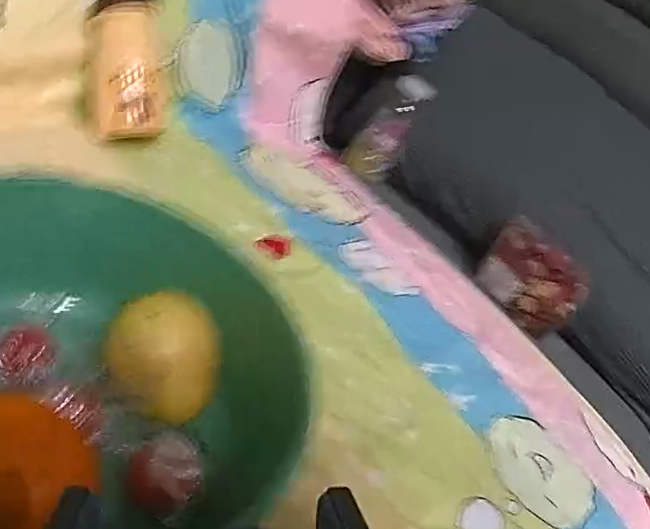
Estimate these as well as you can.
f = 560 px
### Need depth of the pear located at column 164, row 354 from the camera. Tell me briefly.
The pear located at column 164, row 354 sits about 23.4 centimeters away.

### For this image, determine the depth of the grey sofa located at column 619, row 178. Tell me briefly.
71.1 centimeters, roughly.

### What's the depth to the spot at column 51, row 460? Tell me briefly.
16.3 centimeters.

### Compare the spot at column 188, row 400 with the spot at column 105, row 21: which one is closer to the camera? Tell me briefly.
Closer: the spot at column 188, row 400

### What's the z-distance of the spot at column 401, row 107 from the camera? Tell me briefly.
The spot at column 401, row 107 sits about 72.9 centimeters away.

### Which is closest to the camera between the spot at column 170, row 486 and the spot at column 266, row 225? Tell me briefly.
The spot at column 170, row 486 sits closer.

### Checking: how far is the spot at column 509, row 405 from my camera right now? Tell me briefly.
It's about 44.3 centimeters away.

